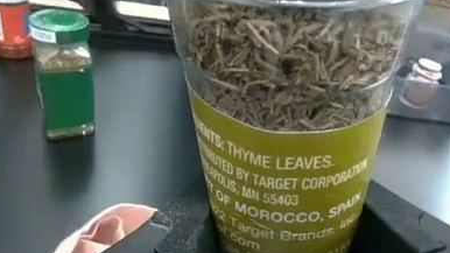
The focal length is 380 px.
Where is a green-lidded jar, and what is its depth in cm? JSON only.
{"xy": [65, 70], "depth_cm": 31.3}
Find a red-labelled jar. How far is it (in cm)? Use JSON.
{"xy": [9, 20], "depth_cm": 42.0}
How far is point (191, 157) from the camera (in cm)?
36.1
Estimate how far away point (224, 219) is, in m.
0.08
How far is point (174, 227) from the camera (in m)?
0.07
